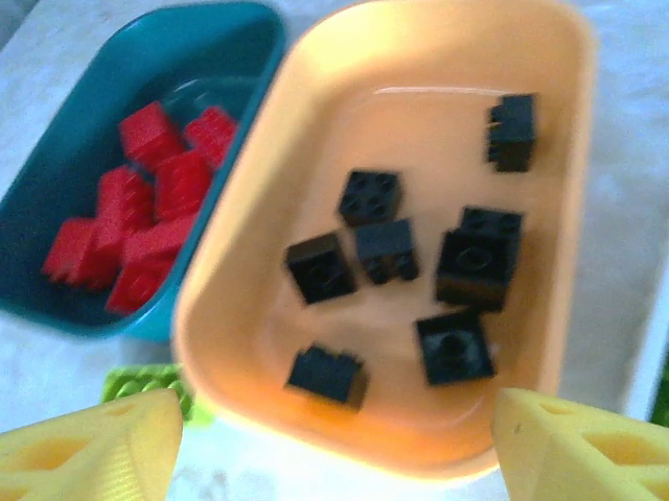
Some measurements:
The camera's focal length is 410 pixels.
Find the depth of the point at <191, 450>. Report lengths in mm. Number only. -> 231
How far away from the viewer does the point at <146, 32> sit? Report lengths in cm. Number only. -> 31.7
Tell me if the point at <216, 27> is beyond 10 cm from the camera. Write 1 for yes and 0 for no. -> 1
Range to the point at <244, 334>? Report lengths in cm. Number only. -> 23.3
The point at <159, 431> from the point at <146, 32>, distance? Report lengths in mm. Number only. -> 333
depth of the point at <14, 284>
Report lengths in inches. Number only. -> 10.2
